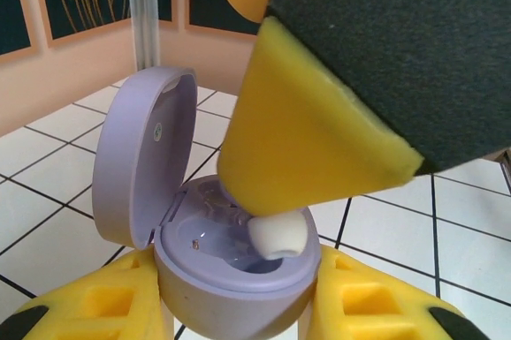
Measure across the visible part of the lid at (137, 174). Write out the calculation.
Actual size ≈ 3.9 cm
Endpoints: (122, 244), (161, 67)
Apparent size = sqrt((161 - 122)^2 + (244 - 67)^2) = 181 px
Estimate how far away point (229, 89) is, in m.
0.771
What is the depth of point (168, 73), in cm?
7.9
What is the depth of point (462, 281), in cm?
34.9
